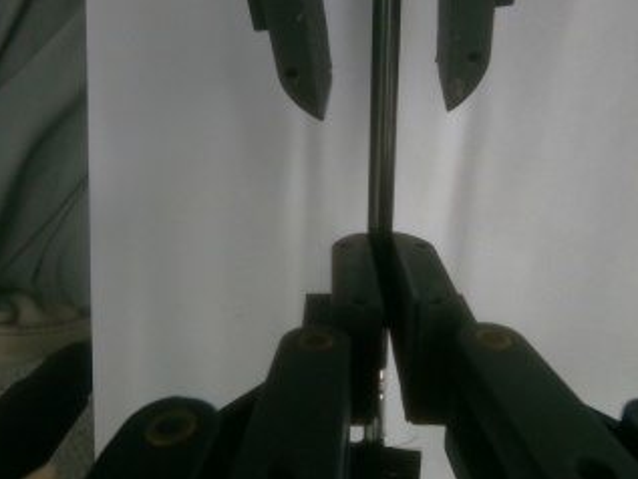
**how far away is the surface at 490,145 from the camera in this shot**
151 millimeters

**Estimate the distance from the camera to the surface at 526,164.**
151 millimeters

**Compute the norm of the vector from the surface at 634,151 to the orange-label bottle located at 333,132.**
not in view

